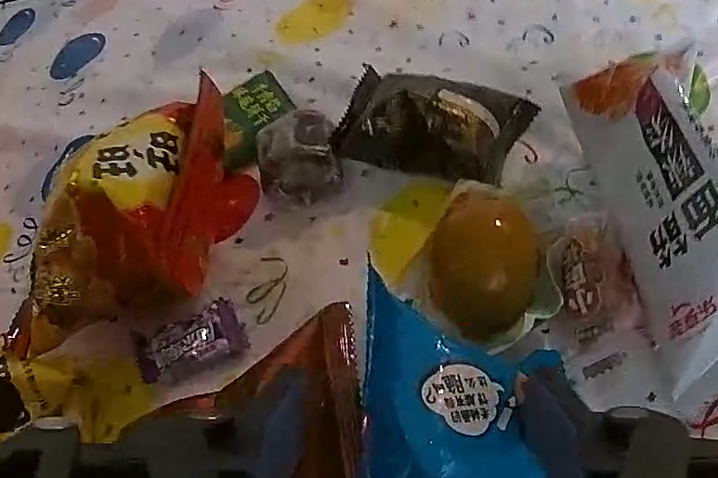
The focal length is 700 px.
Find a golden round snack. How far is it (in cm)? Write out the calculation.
Location: (483, 246)
Opposite edges: (428, 266), (540, 266)
Size in pixels = 540 − 428 = 112 px
True size ≈ 3.7 cm
Distance from the camera = focal length × true size / size in pixels = 700 × 3.7 / 112 = 23.1 cm
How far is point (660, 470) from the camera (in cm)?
7.6
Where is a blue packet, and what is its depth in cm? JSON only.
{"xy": [442, 444], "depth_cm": 15.1}
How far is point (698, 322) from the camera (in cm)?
19.1
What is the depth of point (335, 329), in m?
0.205
